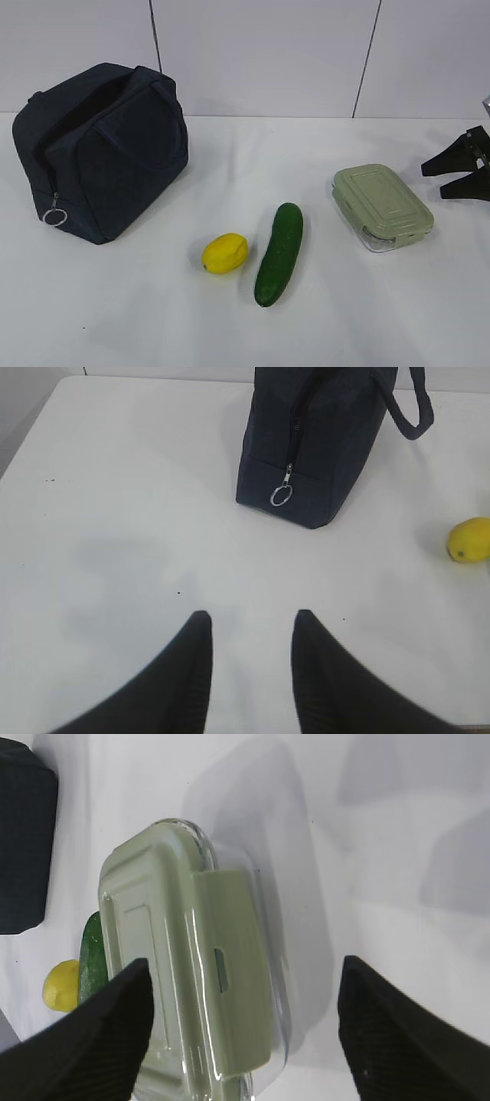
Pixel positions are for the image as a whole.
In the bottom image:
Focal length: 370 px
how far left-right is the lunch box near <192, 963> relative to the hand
2.3 centimetres left.
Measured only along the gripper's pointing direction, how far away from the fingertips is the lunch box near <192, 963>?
Roughly 4.8 centimetres.
